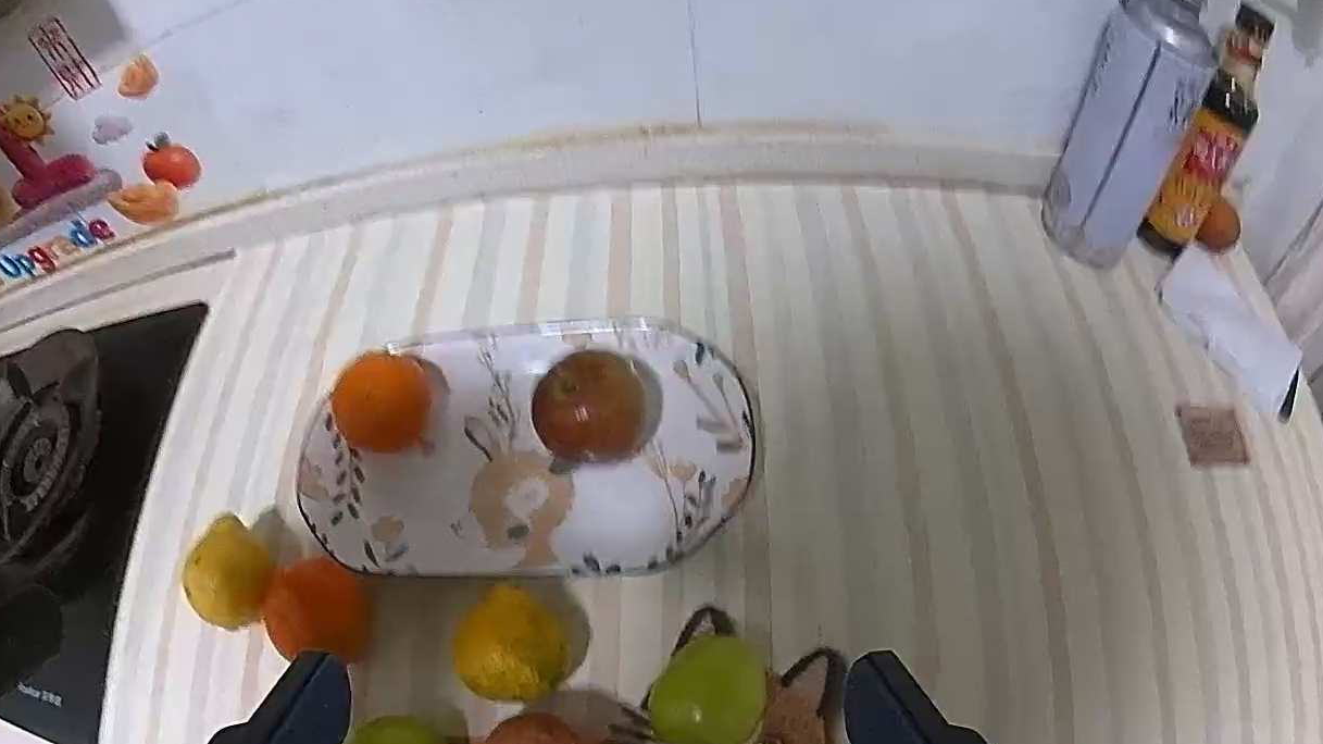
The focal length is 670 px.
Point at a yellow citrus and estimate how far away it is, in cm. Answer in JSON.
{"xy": [225, 571], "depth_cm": 34.7}
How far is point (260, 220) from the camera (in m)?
0.517
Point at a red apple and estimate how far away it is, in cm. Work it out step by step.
Pixel: (589, 404)
Edge pixels: (532, 405), (647, 405)
Size in pixels = 647 − 532 = 115 px
Physical size ≈ 6.1 cm
Depth = focal length × physical size / size in pixels = 670 × 6.1 / 115 = 35.5 cm
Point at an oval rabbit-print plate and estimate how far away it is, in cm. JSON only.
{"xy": [687, 527], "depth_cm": 35.6}
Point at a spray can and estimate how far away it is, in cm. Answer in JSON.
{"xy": [1125, 152], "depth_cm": 30.8}
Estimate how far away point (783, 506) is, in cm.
37.0
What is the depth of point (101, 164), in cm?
44.1
